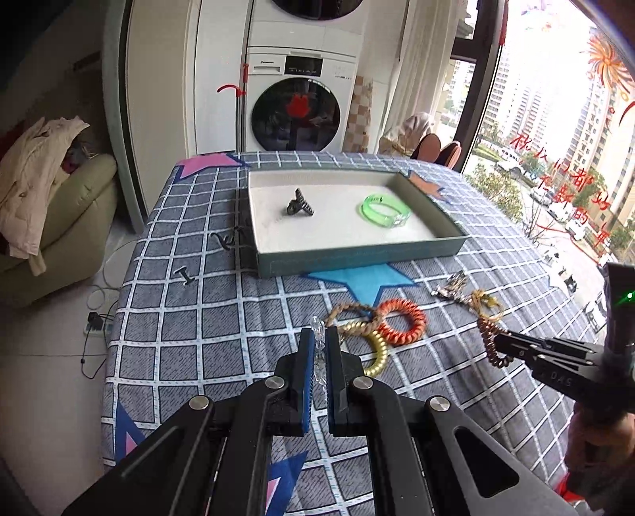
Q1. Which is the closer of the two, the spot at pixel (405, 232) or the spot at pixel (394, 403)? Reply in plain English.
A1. Going with the spot at pixel (394, 403).

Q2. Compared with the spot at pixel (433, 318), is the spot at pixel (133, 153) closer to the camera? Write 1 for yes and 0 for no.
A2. 0

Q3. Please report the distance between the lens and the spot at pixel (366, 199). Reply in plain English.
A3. Estimated at 36.8 cm.

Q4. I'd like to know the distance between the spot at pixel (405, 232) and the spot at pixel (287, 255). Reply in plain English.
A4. Looks like 19.7 cm.

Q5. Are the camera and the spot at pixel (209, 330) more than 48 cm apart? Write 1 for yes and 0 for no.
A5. 0

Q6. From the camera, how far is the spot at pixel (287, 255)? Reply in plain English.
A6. It's 23.8 cm away.

